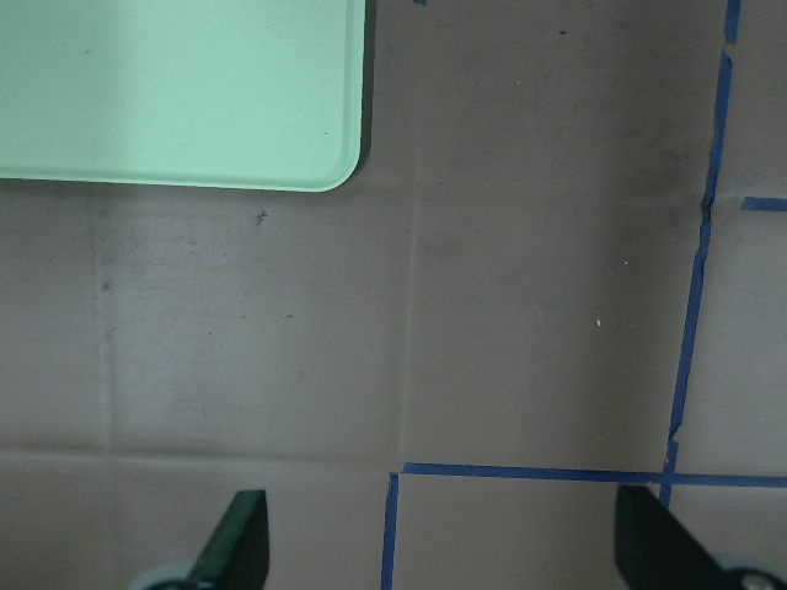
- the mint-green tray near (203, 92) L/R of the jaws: left
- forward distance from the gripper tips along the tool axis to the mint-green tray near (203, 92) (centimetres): 28.9
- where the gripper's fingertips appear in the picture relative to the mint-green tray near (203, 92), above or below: below
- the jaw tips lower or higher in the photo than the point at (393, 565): higher
